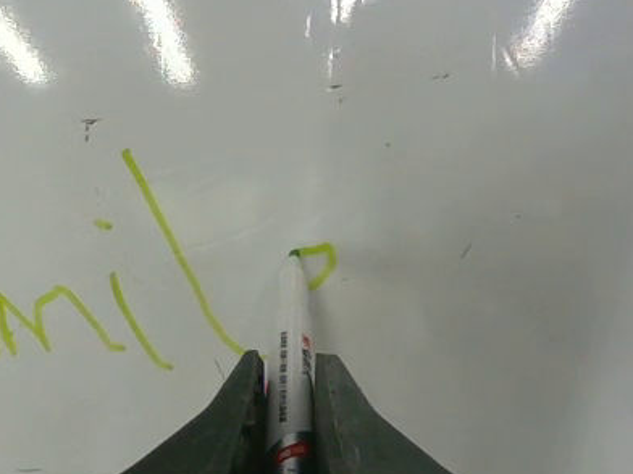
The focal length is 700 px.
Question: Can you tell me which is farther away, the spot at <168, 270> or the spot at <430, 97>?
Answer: The spot at <168, 270> lies farther out.

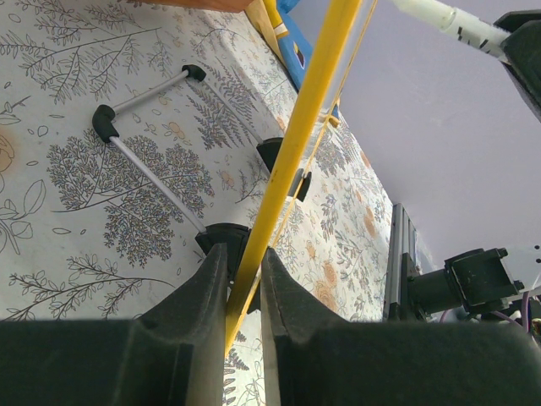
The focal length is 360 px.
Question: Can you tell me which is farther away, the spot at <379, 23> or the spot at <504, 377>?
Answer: The spot at <379, 23> lies farther out.

